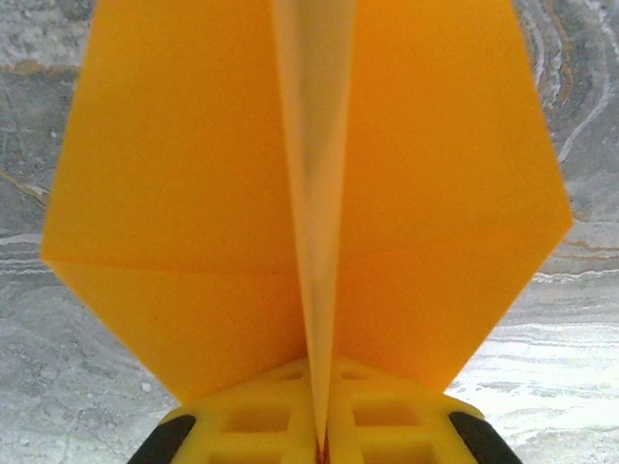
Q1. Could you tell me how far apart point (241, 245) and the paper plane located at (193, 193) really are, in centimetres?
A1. 1.4 centimetres.

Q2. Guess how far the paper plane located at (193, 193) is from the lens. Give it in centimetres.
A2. 7.9 centimetres.

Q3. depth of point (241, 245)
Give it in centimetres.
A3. 8.0 centimetres.

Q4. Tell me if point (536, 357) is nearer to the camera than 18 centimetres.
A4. Yes.

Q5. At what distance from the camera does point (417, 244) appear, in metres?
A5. 0.081 metres.

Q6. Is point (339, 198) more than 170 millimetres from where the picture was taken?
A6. No.

